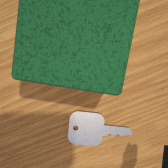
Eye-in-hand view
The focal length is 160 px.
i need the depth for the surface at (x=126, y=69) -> 12.5 cm.
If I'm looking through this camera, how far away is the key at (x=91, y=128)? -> 12.7 cm.
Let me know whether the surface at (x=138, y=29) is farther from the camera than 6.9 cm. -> Yes.
